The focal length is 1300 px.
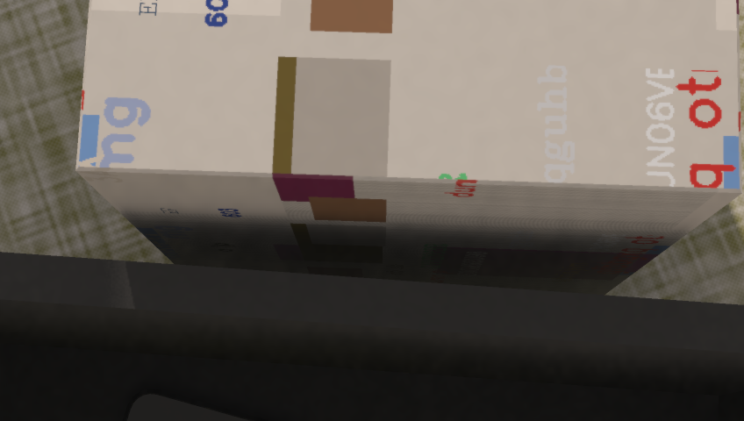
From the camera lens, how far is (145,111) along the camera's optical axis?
0.296 meters

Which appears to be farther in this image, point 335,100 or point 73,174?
point 73,174

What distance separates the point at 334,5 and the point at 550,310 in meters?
0.096

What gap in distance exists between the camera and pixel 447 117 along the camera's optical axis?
0.296m

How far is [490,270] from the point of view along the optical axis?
16.69 inches

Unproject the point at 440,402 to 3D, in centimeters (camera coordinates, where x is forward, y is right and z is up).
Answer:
(49.2, 2.6, -7.3)

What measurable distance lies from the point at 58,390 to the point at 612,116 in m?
0.279

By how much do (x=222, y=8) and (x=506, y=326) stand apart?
107 mm

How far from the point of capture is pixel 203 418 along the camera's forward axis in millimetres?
484

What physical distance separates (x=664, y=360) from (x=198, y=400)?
19.7cm

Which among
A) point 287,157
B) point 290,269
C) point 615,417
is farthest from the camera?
point 615,417

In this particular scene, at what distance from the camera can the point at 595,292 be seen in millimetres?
468

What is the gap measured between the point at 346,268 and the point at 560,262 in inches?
2.88

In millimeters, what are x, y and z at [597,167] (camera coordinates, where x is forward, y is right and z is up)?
(293, 51, 10)

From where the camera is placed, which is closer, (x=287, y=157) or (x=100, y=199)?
(x=287, y=157)

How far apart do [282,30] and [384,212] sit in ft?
0.190

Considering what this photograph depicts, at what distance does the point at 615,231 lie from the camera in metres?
0.347

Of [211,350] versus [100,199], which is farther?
[100,199]

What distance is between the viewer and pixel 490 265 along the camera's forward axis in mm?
413

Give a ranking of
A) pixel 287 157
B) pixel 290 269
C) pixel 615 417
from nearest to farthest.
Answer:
pixel 287 157 → pixel 290 269 → pixel 615 417

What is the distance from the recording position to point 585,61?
0.298 meters

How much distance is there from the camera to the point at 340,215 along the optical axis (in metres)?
0.337

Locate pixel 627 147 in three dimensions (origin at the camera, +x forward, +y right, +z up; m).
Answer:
(0.294, 0.058, 0.014)
